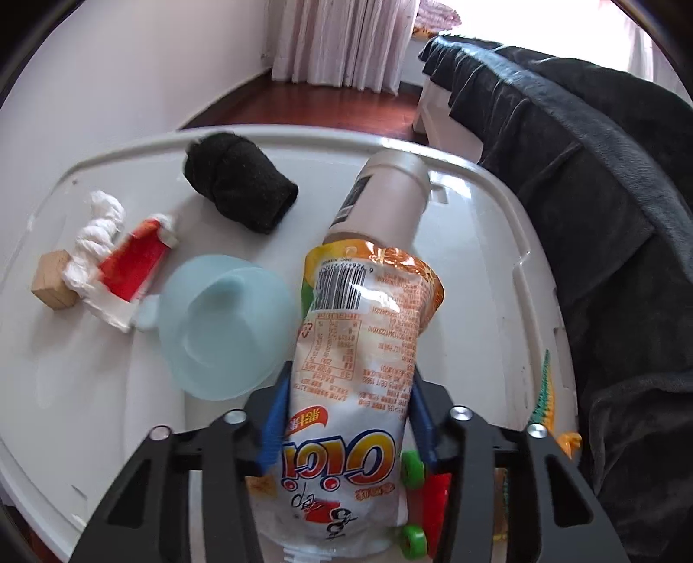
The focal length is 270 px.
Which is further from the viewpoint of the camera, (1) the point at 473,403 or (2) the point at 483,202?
(2) the point at 483,202

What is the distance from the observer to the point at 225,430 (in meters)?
0.066

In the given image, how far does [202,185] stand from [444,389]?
0.182 m

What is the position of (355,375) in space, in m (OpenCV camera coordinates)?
(0.002, 0.026, 0.088)

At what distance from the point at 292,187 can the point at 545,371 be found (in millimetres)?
194

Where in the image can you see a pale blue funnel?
(225, 329)

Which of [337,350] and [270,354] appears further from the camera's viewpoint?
[270,354]

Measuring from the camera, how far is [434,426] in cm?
7.2

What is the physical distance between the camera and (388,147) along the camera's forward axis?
0.230 meters

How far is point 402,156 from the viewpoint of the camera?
146mm

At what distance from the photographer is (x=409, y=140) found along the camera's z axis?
0.979 metres

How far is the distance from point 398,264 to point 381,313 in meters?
0.023

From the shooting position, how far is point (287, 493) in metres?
0.077

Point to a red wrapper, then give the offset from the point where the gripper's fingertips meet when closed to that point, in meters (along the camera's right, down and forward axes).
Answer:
(134, 264), offset (-0.125, -0.057, -0.013)

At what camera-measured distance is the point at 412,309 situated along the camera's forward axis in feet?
0.333

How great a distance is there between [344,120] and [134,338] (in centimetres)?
123.8

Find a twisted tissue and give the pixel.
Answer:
(98, 234)

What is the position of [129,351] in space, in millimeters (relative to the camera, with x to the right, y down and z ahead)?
(-129, 30, 115)

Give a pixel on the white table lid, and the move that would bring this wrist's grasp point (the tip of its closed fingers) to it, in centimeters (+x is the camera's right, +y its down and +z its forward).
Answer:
(490,277), offset (10.1, -5.3, 4.4)

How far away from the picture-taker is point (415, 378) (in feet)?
0.320

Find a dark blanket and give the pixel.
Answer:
(598, 195)

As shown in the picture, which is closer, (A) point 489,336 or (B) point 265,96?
(A) point 489,336
